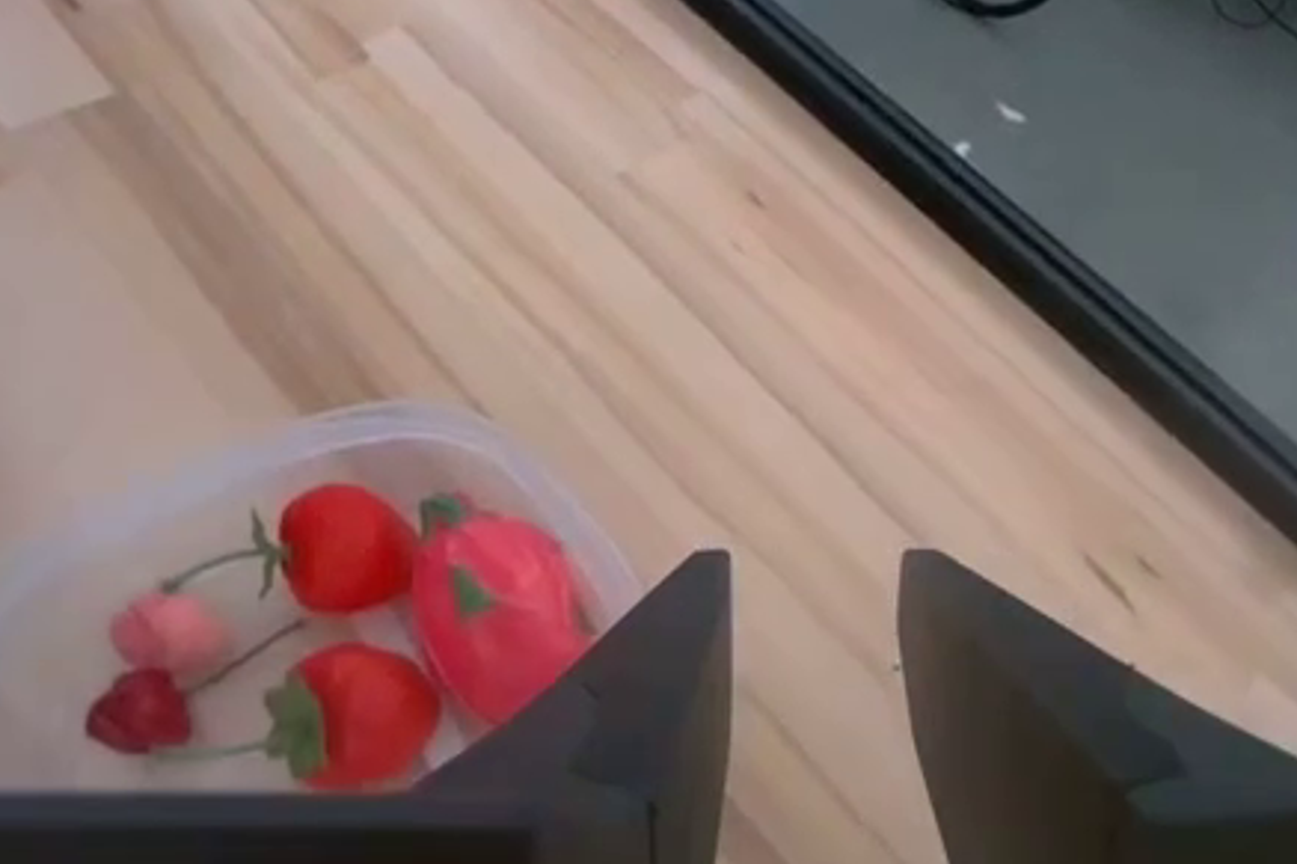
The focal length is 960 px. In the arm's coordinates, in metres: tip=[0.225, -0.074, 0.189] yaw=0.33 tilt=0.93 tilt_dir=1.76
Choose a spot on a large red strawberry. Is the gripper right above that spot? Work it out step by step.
Large red strawberry: pixel (497, 598)
Spot straight below the gripper: (638, 847)
Error right in the image ≈ -0.048 m
Error up in the image ≈ 0.054 m
Image right, in the arm's axes = (cos(yaw), sin(yaw)) = (cos(0.33), sin(0.33)) = (0.946, 0.324)
Image up, in the arm's axes = (-sin(yaw), cos(yaw)) = (-0.324, 0.946)
Move = error right × image right + error up × image up = -0.048 × (0.946, 0.324) + 0.054 × (-0.324, 0.946) = (-0.063, 0.036) m
New position = tip + move = (0.225, -0.074) + (-0.063, 0.036) = (0.162, -0.038) m
Distance to move = √((-0.063)² + 0.036²) = 0.073 m
Lined up (within 0.02 m)? 0.073 ≥ 0.02, so no
